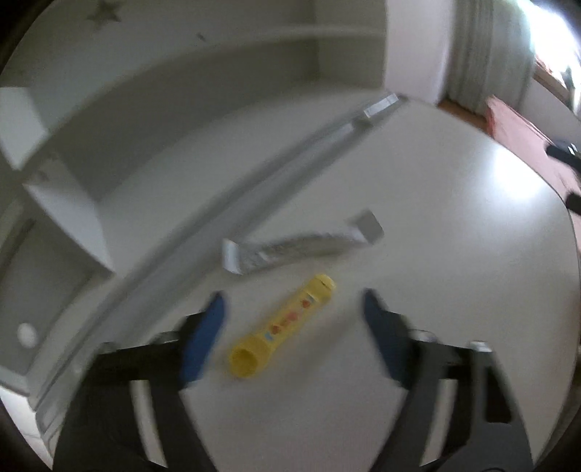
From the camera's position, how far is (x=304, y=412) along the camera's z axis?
0.317 ft

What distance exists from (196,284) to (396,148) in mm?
241

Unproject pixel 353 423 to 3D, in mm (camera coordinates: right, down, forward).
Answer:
(35, 105, 90)

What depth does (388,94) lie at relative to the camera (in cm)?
31.8

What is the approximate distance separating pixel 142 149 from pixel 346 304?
293mm

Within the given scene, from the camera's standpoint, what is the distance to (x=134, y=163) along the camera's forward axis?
0.758 feet

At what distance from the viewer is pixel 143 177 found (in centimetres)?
22.2

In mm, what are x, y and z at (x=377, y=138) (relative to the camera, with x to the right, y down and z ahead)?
(103, -116, 232)

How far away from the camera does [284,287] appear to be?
141mm

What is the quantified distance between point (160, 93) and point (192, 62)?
59 millimetres

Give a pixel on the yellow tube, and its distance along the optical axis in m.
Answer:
(283,325), 0.119 m

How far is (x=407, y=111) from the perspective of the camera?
280mm

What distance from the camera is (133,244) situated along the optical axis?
16.6cm

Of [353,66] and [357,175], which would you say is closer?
[357,175]

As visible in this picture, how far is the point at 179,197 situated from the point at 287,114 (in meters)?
0.19

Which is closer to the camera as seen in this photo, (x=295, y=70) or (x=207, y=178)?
(x=207, y=178)

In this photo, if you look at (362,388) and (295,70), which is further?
(295,70)

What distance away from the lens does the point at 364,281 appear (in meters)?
0.14
